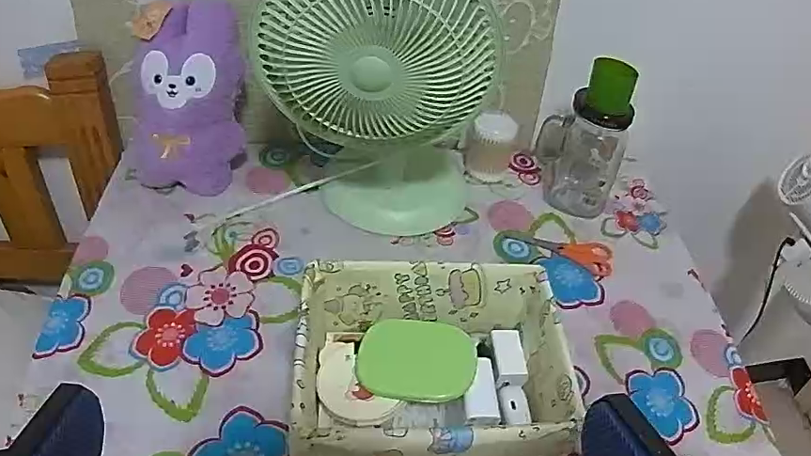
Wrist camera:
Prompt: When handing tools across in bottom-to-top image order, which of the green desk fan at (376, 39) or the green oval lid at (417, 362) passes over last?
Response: the green desk fan

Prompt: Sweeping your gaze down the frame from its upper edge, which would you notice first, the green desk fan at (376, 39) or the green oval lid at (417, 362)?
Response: the green desk fan

